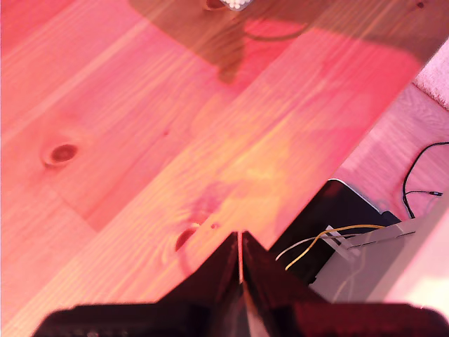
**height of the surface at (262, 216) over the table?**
It's 0 in up.

